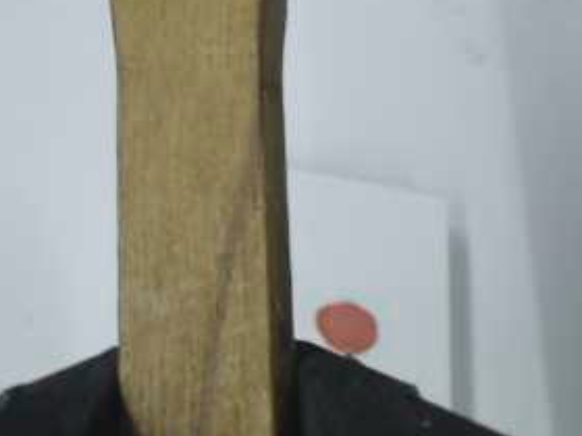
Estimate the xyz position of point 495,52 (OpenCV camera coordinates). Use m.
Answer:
(0.065, -0.052, 0.437)

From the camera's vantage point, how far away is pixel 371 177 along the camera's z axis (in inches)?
15.71

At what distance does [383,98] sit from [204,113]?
0.280m

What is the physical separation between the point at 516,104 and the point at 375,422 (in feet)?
1.070

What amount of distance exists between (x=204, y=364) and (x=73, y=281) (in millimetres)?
231

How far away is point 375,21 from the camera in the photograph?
0.432 m

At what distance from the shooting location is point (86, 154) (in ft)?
1.245

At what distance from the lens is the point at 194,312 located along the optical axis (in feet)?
0.443

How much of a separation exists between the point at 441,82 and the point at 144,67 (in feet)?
0.955

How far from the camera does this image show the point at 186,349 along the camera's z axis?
0.440 ft

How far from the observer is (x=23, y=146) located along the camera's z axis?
376mm

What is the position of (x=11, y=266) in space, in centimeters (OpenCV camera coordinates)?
(-7.4, 1.3, 35.7)

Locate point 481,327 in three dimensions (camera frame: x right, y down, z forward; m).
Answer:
(0.054, 0.031, 0.383)

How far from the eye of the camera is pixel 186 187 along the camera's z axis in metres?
0.138

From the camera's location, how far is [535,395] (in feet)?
1.238

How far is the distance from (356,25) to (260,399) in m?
0.308

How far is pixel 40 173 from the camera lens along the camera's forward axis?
373mm
